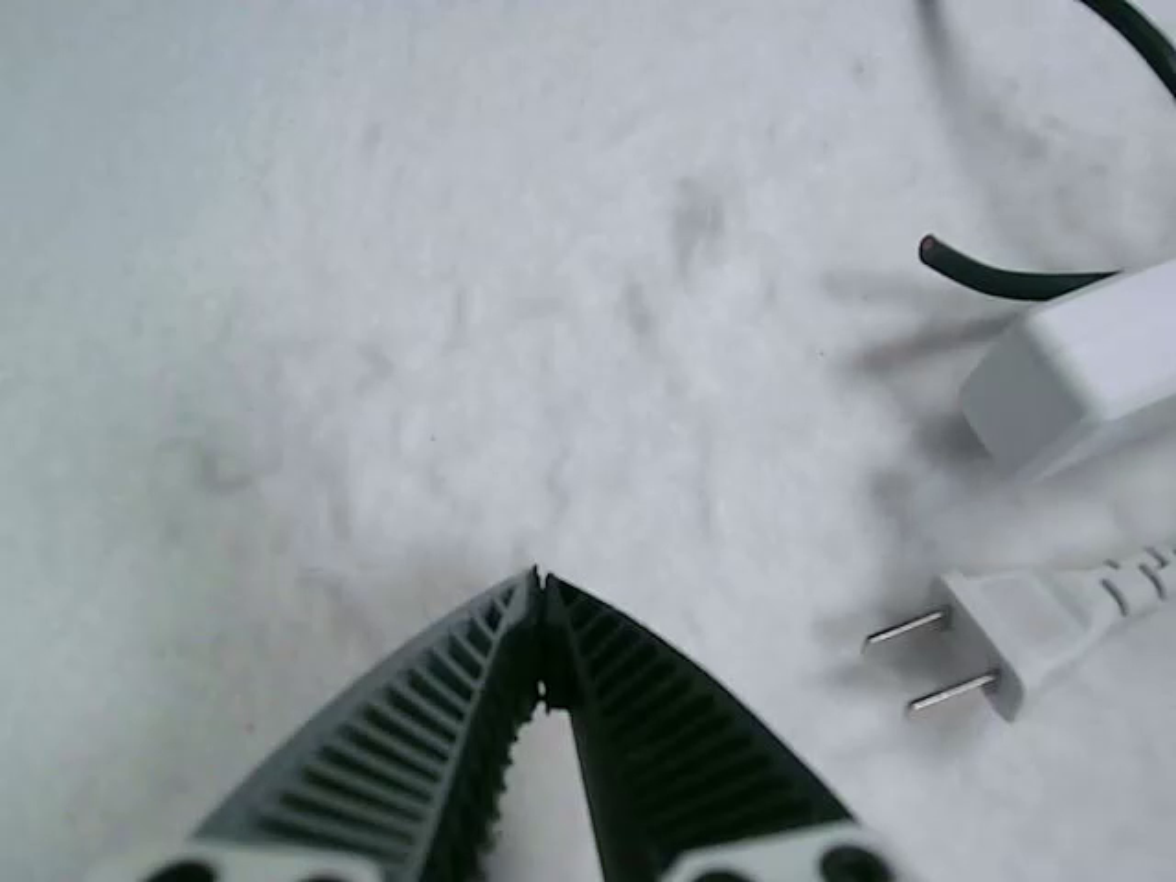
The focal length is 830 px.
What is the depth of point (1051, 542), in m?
0.13
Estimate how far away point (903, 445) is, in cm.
13.8
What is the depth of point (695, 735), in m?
0.09
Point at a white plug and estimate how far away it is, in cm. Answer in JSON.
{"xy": [1026, 623], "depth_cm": 12.4}
